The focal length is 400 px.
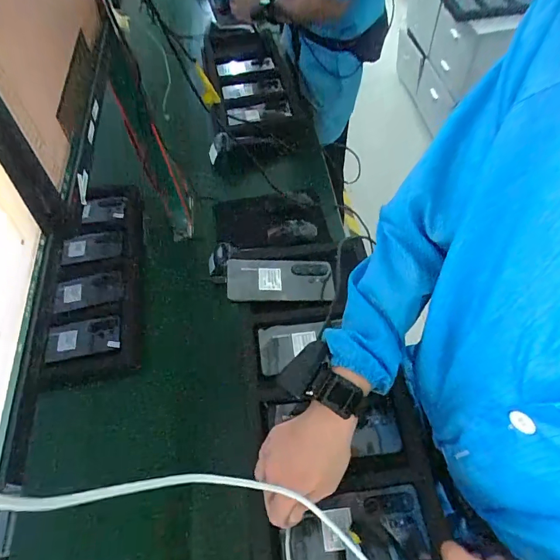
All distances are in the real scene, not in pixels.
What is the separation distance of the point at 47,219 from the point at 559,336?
16.30 inches

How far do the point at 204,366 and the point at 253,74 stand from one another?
0.877 metres

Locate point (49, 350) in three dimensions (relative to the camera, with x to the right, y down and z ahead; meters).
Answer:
(-0.451, 0.138, 0.776)

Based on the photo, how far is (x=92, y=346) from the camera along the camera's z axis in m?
0.795

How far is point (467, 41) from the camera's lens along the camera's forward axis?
52.13 inches

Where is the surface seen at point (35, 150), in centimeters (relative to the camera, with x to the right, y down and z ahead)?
(-20.2, -10.7, 32.7)

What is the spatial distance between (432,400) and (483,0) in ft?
3.936

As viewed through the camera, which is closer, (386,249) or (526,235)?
(526,235)

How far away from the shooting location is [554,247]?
0.266m

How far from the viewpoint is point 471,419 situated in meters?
0.368

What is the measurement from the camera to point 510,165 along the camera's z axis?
0.287 m

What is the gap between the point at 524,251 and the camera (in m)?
0.288

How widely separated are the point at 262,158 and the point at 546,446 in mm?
820

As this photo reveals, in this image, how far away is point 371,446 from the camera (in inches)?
20.07

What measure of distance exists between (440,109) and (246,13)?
3.222 feet

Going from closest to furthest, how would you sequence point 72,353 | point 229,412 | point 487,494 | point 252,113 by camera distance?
1. point 487,494
2. point 229,412
3. point 72,353
4. point 252,113

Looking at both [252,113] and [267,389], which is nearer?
[267,389]

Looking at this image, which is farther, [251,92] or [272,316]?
[251,92]

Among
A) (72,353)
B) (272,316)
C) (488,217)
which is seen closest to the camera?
(488,217)

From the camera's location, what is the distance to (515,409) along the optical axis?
316mm

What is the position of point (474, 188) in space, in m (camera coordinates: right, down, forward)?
(0.156, -0.073, 0.318)

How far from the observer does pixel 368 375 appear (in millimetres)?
418

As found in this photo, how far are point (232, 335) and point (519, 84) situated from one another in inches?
17.90
